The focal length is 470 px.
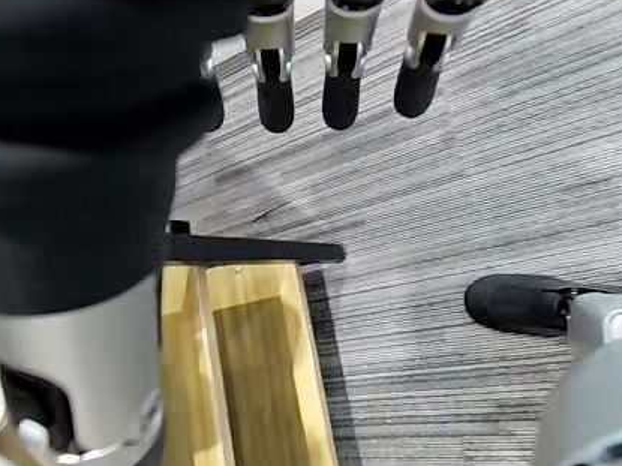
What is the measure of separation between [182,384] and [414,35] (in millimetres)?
374

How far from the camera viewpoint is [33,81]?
1.54 inches

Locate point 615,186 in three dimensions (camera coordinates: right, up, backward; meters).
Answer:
(0.317, 0.050, -0.542)

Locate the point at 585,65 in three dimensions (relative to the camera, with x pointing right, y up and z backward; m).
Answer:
(0.300, 0.186, -0.560)

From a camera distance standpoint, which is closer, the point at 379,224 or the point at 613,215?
the point at 613,215

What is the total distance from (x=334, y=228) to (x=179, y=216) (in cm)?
29.3

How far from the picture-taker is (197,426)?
41.2 centimetres

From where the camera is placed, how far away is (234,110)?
2.496 ft

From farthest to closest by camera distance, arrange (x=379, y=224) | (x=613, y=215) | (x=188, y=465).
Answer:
(x=379, y=224) > (x=613, y=215) > (x=188, y=465)

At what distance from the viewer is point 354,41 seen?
0.148 m

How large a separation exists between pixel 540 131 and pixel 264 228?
0.380 metres

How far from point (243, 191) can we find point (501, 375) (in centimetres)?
43.0

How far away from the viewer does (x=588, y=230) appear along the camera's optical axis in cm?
55.0

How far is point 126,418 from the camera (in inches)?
2.86

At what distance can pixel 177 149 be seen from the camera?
2.27 inches

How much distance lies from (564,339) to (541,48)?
0.330m

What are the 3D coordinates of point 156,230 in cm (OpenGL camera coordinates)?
(-2.1, 0.0, -6.2)

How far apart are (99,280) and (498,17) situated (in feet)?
2.160

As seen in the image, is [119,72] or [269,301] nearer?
[119,72]

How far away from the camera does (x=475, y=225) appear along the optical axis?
59.7 cm

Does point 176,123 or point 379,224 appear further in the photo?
point 379,224

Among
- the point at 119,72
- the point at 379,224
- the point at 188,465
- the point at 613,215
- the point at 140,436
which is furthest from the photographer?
the point at 379,224

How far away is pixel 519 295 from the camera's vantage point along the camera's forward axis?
55.0cm
